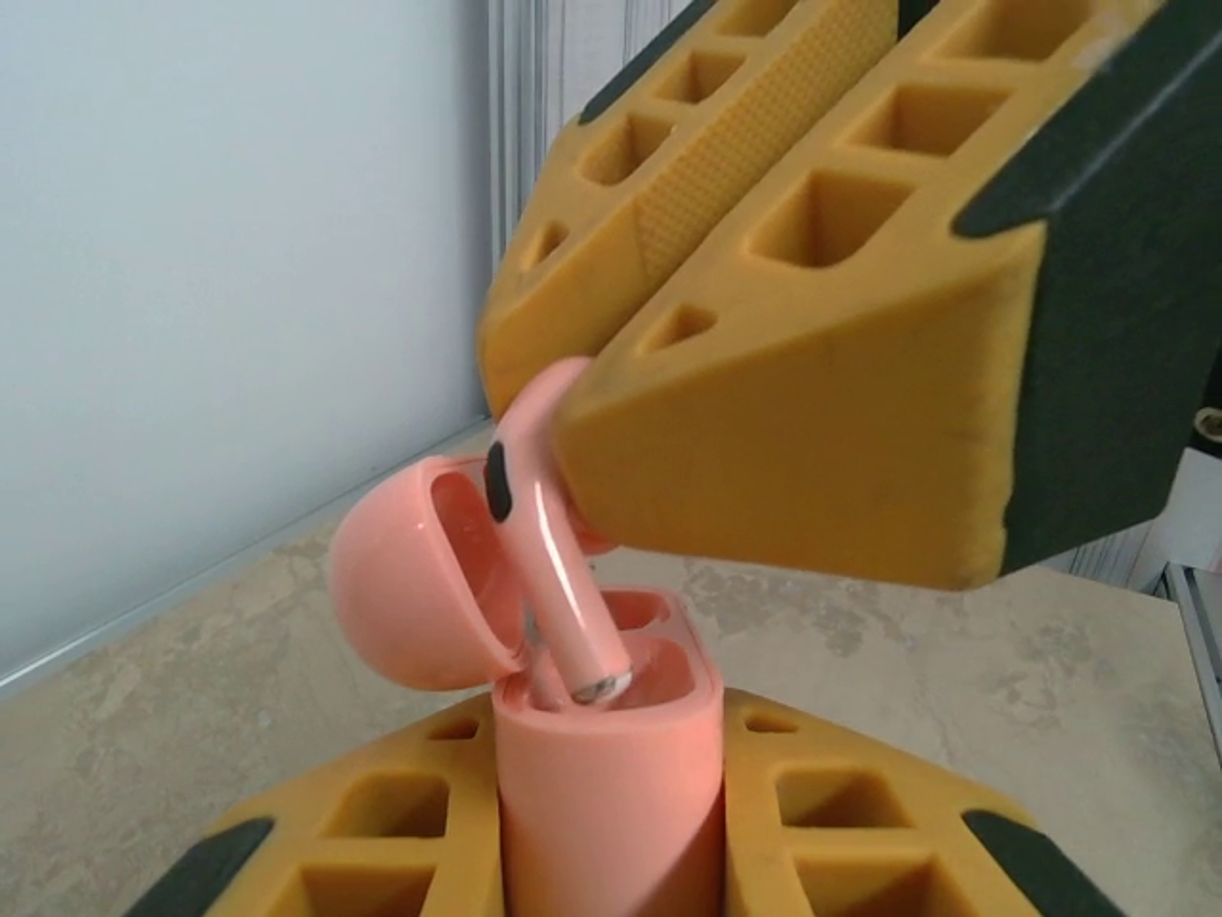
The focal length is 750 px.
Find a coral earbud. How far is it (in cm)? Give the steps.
Location: (539, 545)
Opposite edges: (531, 382), (576, 704)
Span in the image = √((576 − 531)² + (704 − 382)²) = 325 px
Real span ≈ 3.0 cm
Distance = focal length × real span / span in the image = 750 × 3.0 / 325 = 6.9 cm
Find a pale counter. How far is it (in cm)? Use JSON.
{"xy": [1070, 652], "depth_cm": 56.8}
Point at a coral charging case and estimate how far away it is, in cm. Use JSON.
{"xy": [611, 774], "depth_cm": 5.9}
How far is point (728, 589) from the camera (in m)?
0.62
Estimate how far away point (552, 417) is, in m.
0.07
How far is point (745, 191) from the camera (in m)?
0.08
